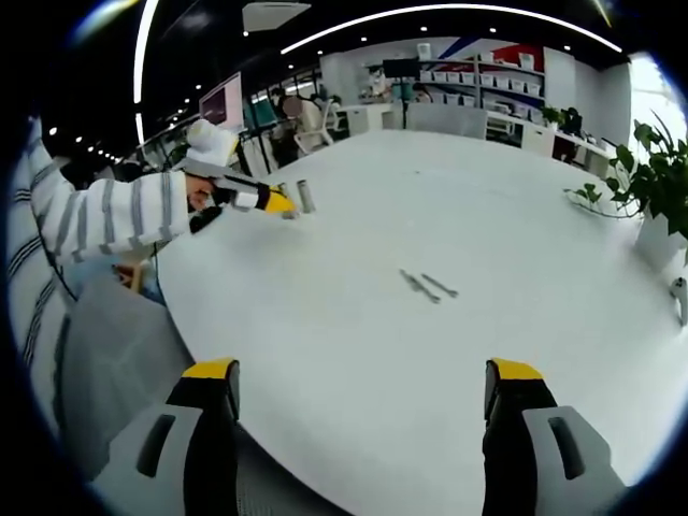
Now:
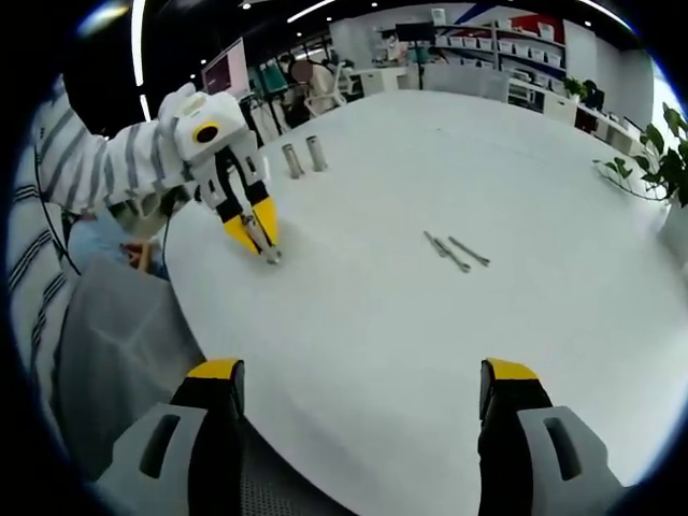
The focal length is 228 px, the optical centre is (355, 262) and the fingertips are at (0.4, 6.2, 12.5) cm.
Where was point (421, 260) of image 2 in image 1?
[397, 296]
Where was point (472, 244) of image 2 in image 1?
[442, 279]
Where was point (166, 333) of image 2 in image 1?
[162, 353]
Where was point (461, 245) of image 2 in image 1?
[433, 280]
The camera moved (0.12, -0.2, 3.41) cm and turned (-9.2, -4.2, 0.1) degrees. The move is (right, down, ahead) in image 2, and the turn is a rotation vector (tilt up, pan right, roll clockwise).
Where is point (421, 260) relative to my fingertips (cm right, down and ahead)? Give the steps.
Match in image 1: (397, 296)
Lens distortion: small
Without the rotation = (397, 296) rotated by (9.2, 4.2, -0.1) degrees = (414, 259)
Parallax in x = 414 - 421 = -7 px, too small to triangulate
Estimated depth ≈ 21.7 cm
Right of the camera = (x - centre x) × depth / focal length = (421 - 355) × 21.7 / 228 = 6.3 cm
Down from the camera = (y - centre y) × depth / focal length = (260 - 262) × 21.7 / 228 = -0.2 cm
Offset = (right, down, depth) - fingertips = (6.3, -0.2, 21.7) - (0.4, 6.2, 12.5) = (5.9, -6.4, 9.2) cm
Would closing now pinch that exact spot? no
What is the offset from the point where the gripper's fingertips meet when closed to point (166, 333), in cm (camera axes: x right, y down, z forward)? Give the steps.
Match in image 1: (162, 353)
Lens distortion: too large to triangulate
Estimated depth ≈ 20.6 cm
Right of the camera ≈ -24.4 cm
Down from the camera ≈ 9.2 cm
Offset = (right, down, depth) - fingertips = (-24.4, 9.2, 20.6) - (0.4, 6.2, 12.5) = (-24.8, 3.0, 8.1) cm
Would closing now pinch that exact spot? no
